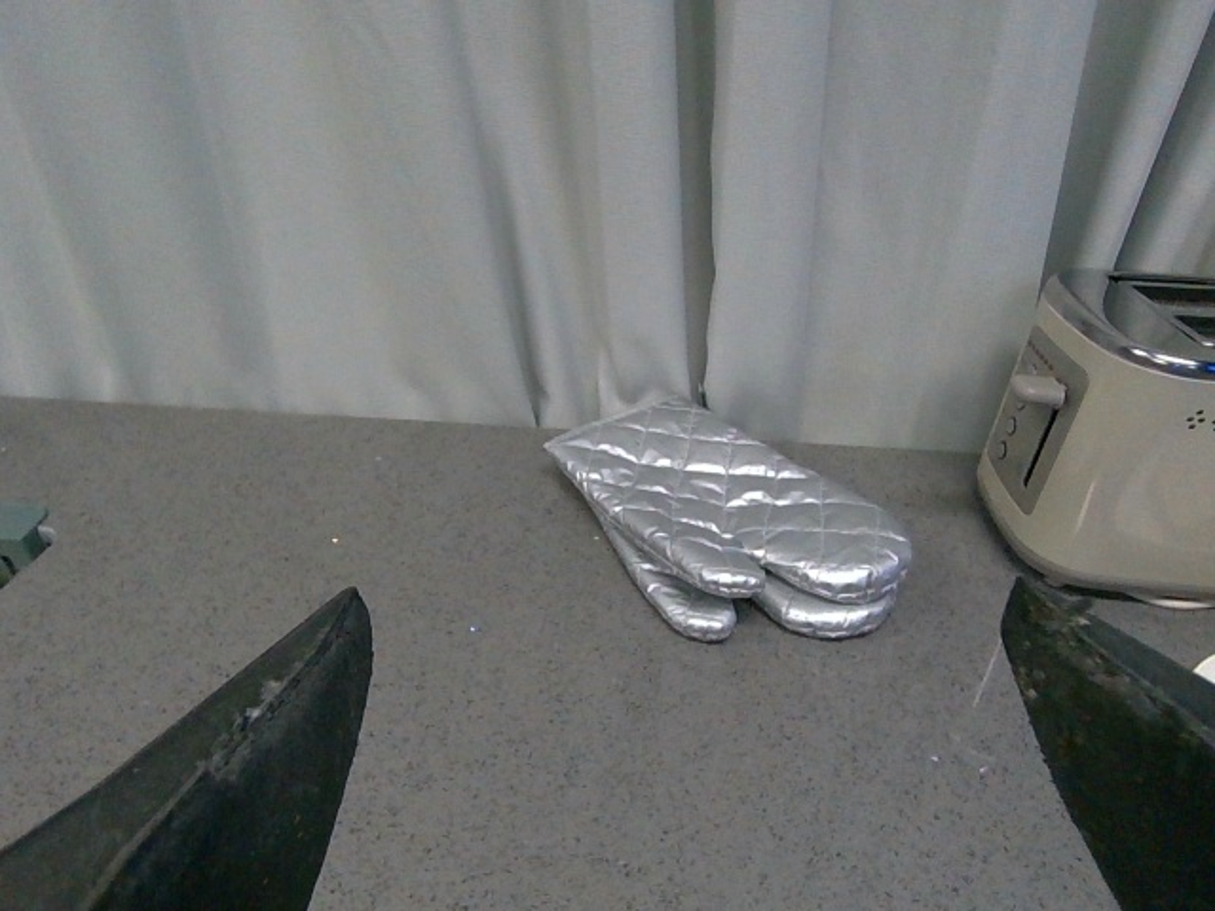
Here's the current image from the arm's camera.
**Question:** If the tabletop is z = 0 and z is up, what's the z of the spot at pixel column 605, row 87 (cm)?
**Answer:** 29.4

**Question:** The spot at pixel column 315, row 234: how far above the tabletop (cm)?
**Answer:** 17.2

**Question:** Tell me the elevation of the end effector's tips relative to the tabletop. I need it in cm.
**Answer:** 28.4

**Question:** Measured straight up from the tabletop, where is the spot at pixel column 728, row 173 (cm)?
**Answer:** 24.1

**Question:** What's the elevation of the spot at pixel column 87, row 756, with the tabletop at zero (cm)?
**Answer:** 0.0

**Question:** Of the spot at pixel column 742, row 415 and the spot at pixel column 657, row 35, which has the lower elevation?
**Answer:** spot at pixel column 742, row 415

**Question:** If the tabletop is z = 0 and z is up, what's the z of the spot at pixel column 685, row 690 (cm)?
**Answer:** 0.0

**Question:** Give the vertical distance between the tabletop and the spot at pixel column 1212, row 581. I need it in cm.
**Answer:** 3.1

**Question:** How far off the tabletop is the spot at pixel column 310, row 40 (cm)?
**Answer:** 31.5

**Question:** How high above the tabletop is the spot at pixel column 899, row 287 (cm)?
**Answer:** 15.6

